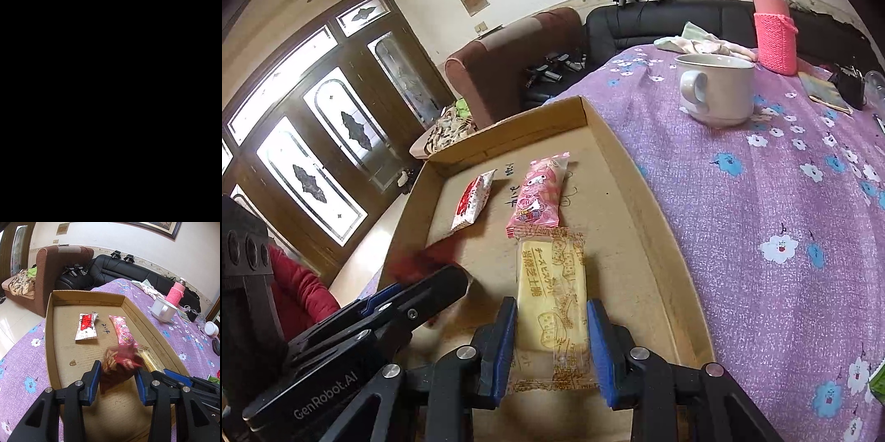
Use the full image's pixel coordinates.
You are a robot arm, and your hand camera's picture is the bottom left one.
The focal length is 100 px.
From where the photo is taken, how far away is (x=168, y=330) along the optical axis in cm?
29.8

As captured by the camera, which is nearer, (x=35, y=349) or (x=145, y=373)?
(x=145, y=373)

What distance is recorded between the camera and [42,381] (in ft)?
0.359

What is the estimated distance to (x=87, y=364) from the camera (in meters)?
0.148

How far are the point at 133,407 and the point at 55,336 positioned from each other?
0.554 feet

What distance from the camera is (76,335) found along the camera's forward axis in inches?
6.82

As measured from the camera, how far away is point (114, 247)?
4.167 ft

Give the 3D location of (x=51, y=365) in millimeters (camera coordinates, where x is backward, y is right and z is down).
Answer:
(-109, -72, 41)

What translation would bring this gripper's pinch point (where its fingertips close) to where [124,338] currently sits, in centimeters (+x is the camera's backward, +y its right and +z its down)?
(-5.5, 1.6, -2.8)

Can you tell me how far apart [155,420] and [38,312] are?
157.9 cm

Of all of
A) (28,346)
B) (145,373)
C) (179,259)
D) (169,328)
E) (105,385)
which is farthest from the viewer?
(179,259)

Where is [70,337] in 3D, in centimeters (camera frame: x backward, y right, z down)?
(-17.4, -7.0, 0.9)

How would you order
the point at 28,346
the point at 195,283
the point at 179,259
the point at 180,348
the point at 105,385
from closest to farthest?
the point at 105,385 < the point at 28,346 < the point at 180,348 < the point at 179,259 < the point at 195,283

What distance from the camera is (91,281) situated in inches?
51.90

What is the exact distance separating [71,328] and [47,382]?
0.359 feet

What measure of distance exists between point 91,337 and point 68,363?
0.189 feet

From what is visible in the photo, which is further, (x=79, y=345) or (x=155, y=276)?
(x=155, y=276)

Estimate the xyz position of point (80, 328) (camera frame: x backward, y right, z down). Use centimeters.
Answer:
(-17.8, -5.1, -0.6)

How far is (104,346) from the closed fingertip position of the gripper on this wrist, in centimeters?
5.6

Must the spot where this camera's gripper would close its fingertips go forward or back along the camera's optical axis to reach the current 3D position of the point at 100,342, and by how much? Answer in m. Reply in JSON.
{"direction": "forward", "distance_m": 0.056}

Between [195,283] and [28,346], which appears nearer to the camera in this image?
[28,346]

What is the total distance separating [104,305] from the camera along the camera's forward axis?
284 millimetres

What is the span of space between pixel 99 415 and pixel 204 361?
14.53 inches

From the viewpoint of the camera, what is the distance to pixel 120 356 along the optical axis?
0.288 feet

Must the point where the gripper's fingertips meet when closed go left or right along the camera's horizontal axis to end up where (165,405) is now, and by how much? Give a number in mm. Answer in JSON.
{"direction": "right", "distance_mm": 26}

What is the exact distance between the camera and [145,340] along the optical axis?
0.232 metres

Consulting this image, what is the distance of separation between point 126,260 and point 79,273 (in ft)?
2.302
